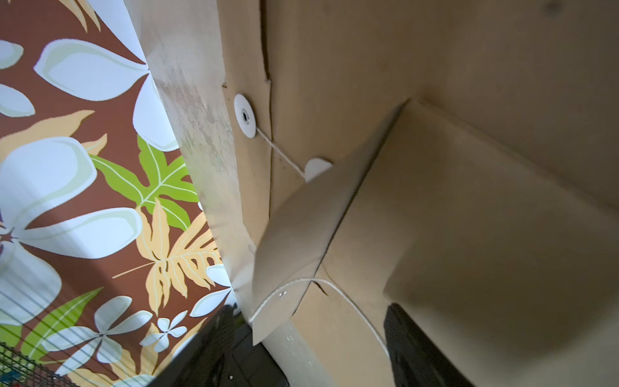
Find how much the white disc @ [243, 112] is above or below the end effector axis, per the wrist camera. Up: 7.0 cm
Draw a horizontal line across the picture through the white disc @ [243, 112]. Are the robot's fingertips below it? Yes
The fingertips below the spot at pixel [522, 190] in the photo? Yes
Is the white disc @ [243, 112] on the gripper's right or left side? Left
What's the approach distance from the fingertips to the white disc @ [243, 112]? Roughly 7.5 cm
